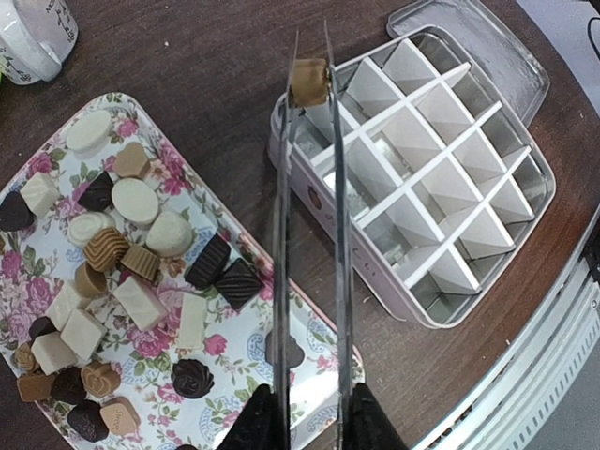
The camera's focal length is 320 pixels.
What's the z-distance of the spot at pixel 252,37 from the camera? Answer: Around 0.244 m.
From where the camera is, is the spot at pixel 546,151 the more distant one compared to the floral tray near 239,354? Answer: Yes.
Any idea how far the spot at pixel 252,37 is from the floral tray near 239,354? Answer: Around 0.263 m.
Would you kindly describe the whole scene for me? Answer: A gripper with two long fingers holds a brown candy near a divided box on a dark wooden surface. To the left, a flower-patterned tray holds many chocolate-like pieces in white, tan and dark brown. Part of a white mug shows at the upper left, and a white slatted object is at the lower right.
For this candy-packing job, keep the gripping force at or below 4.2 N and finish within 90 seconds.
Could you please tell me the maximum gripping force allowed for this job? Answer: 4.2 N
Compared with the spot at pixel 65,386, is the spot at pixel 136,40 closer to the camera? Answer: No.
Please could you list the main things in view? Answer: Gripper fingers, candies, floral tray, divided box, clear plastic piece, white mug
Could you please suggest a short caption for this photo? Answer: Gripper sorting chocolates
